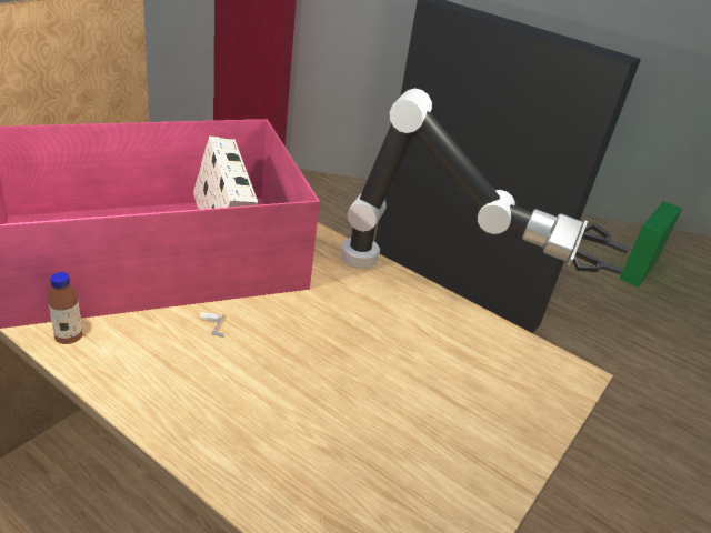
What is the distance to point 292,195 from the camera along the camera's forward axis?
1463mm

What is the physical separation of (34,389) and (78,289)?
99.7 cm

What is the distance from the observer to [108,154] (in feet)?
4.951

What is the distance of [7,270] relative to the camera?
3.786 feet

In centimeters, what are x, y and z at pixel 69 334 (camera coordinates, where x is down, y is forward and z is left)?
(12.3, 119.5, 51.7)

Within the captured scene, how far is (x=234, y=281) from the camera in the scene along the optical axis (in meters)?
1.349

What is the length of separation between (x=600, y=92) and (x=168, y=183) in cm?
152.8

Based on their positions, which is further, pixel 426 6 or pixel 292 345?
pixel 426 6

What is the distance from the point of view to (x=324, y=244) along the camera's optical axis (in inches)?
62.47

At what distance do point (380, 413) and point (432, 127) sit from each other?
0.569 metres

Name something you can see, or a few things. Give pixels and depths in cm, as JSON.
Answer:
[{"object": "bottle", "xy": [64, 310], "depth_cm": 116.2}]

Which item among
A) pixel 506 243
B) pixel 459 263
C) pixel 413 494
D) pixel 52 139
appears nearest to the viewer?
pixel 413 494

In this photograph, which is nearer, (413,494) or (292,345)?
(413,494)

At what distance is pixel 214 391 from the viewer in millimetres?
1159

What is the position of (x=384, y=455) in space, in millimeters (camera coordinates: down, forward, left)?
(313, 1092, -49)

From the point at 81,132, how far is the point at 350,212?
618 millimetres

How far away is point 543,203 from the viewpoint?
2590 mm

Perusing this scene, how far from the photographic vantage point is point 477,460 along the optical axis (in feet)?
3.642
